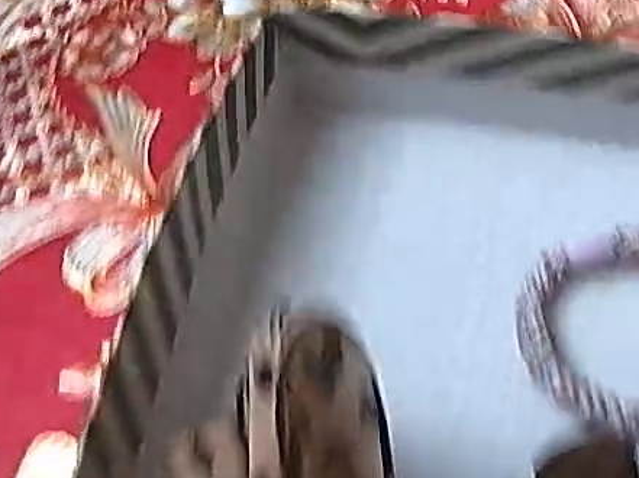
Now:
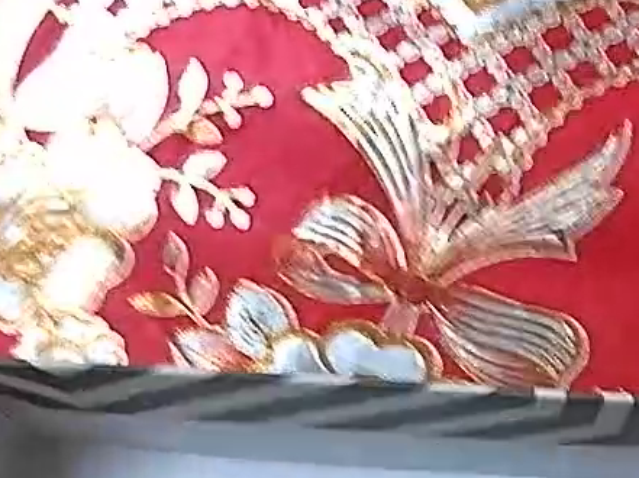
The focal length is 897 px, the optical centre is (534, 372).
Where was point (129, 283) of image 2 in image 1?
hidden
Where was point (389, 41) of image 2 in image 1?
out of view
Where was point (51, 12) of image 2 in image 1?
out of view
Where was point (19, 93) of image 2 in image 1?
out of view
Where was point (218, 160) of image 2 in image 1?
out of view
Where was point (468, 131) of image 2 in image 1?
out of view
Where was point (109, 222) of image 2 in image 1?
out of view
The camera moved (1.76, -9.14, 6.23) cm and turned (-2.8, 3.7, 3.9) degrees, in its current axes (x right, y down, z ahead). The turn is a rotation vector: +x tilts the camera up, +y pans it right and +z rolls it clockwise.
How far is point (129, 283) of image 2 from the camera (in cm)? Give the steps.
Same point in image 1: hidden, so can't triangulate
Estimated depth ≈ 18.2 cm
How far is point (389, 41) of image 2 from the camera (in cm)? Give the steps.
Same point in image 1: out of view, so can't triangulate
Estimated depth ≈ 18.8 cm
